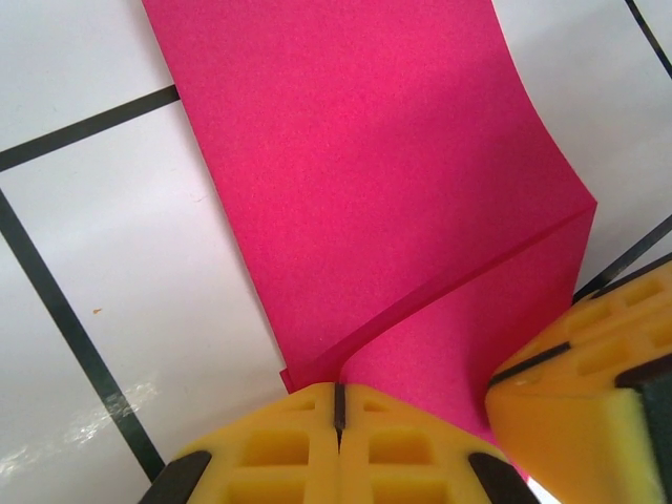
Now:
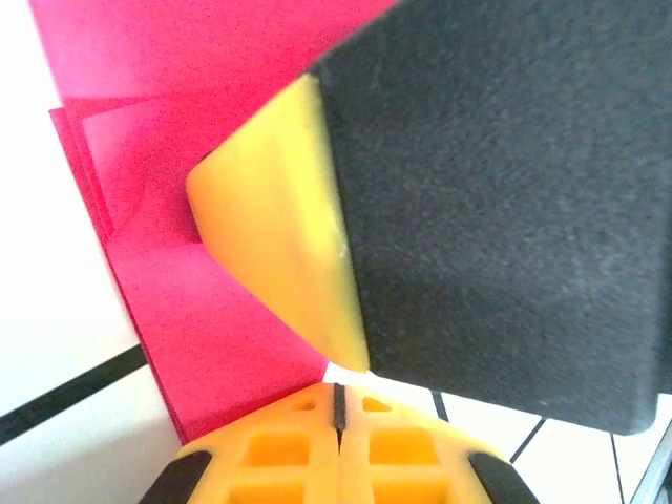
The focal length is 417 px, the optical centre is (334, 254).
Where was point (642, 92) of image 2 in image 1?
out of view
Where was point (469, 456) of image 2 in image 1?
on the gripper
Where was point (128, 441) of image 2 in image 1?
out of view
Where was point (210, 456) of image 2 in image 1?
on the gripper
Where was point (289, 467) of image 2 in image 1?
on the gripper
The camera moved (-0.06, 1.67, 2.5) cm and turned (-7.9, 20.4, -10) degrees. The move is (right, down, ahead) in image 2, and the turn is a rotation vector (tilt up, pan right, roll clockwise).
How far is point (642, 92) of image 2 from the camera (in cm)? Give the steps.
Match in image 1: out of view, so can't triangulate
Depth ≈ 3.2 cm
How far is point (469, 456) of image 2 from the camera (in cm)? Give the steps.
Match in image 1: it moves with the camera, so can't triangulate
Depth ≈ 6.3 cm
